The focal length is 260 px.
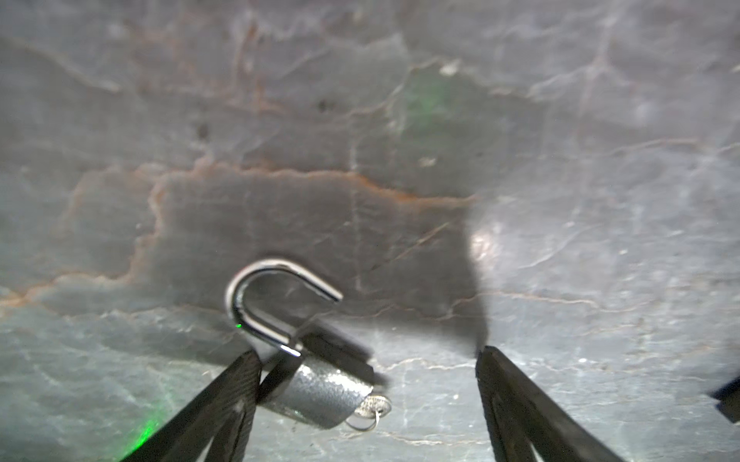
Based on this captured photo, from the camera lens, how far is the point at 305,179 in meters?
0.065

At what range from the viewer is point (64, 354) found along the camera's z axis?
90 mm

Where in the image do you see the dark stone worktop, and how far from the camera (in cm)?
[400, 200], 6.9 cm

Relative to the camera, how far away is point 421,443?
12.9 cm

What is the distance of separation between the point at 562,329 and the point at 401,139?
0.091 m

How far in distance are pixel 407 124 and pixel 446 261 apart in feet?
0.132

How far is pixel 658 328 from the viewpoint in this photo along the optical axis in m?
0.097

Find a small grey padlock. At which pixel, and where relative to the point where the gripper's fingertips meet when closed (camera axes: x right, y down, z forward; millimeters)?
(320,386), offset (-16, 4, -3)

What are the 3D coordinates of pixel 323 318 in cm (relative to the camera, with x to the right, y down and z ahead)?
(-1.6, 3.2, 8.7)

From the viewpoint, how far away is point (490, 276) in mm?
82

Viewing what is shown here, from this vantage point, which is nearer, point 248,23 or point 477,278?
point 248,23

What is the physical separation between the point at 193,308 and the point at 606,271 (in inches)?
5.24

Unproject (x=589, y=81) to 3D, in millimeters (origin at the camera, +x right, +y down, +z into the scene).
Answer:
(49, -29, 58)

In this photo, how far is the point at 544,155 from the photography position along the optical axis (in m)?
0.065

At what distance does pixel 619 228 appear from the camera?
7.6cm

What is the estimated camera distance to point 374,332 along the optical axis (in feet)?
0.300

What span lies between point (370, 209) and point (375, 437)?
0.115m

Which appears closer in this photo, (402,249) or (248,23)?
(248,23)

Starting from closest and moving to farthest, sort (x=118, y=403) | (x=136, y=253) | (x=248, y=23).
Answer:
(x=248, y=23) < (x=136, y=253) < (x=118, y=403)
